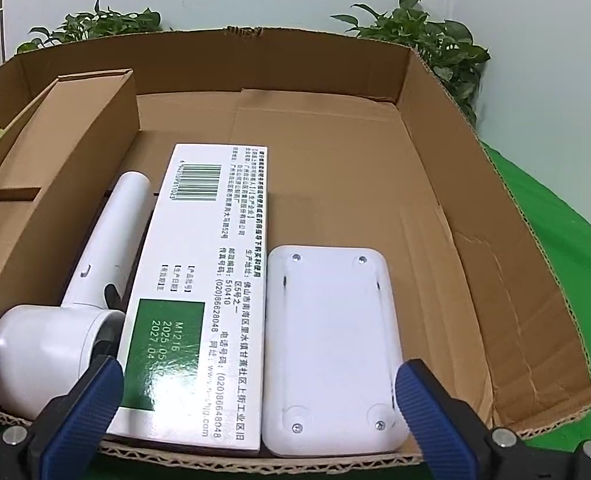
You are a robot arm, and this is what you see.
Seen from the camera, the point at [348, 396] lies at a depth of 132 mm.
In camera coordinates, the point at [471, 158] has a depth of 236 mm.
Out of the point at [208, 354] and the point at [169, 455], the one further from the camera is the point at [208, 354].
